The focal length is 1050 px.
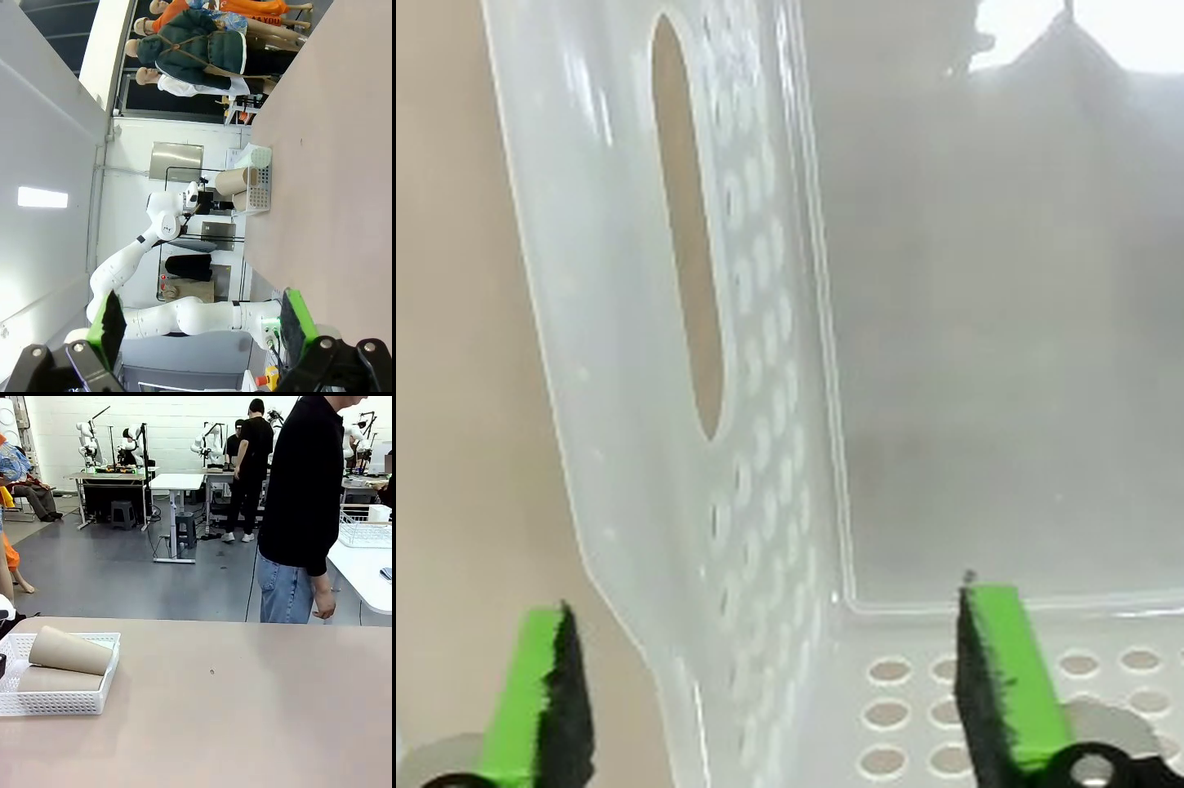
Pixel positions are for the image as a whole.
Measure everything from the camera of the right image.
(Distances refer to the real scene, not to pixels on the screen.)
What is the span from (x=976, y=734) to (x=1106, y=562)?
0.270 feet

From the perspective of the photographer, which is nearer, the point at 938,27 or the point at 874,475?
the point at 938,27

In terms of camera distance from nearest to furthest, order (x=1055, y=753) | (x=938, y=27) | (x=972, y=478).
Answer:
(x=1055, y=753) < (x=938, y=27) < (x=972, y=478)

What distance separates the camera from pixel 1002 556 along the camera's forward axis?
20.1 cm

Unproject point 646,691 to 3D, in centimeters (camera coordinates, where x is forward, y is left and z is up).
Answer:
(22.6, 3.1, -6.6)

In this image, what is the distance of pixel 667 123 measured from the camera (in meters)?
0.177

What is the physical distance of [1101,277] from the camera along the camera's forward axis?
0.579ft

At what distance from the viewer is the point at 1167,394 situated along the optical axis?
183mm

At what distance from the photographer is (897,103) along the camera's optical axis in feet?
0.558

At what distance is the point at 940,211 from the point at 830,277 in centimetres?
2.3

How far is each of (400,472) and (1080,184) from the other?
0.147 meters

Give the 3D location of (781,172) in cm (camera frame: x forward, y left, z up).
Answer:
(17.7, 0.1, 3.8)

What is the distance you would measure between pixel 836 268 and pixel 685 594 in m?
0.070

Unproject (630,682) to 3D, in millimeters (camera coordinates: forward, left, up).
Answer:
(226, 35, -64)

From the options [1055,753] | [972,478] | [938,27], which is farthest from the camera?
[972,478]

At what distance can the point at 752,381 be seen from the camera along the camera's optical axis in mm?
173

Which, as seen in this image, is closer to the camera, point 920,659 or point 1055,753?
point 1055,753

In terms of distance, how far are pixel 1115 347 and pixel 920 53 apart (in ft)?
0.202

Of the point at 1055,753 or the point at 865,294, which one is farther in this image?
the point at 865,294

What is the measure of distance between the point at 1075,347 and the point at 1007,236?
24mm

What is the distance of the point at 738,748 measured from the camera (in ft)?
0.502

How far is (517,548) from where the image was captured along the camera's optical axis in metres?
0.216

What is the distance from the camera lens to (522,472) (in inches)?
8.20
